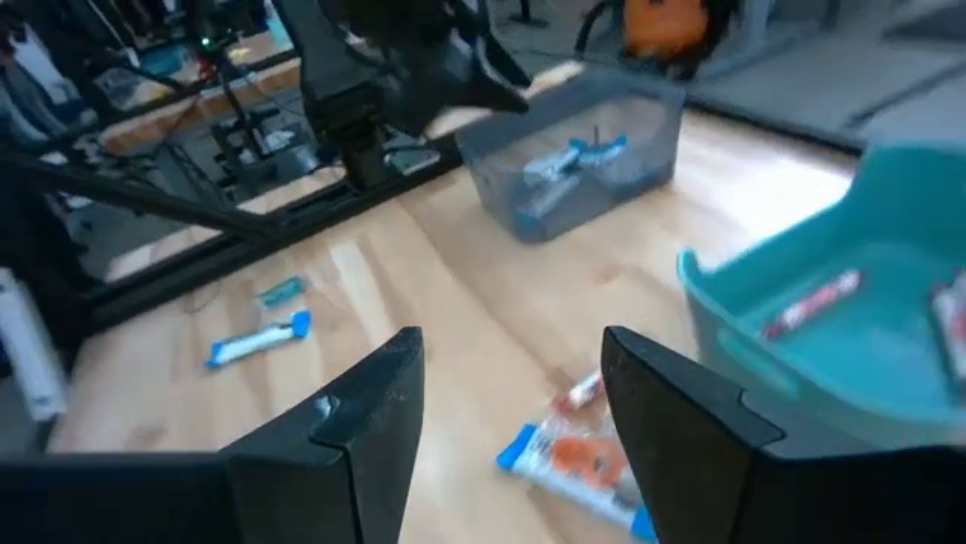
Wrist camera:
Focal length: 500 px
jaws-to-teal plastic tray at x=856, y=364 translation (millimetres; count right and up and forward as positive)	(208, -98, 152)
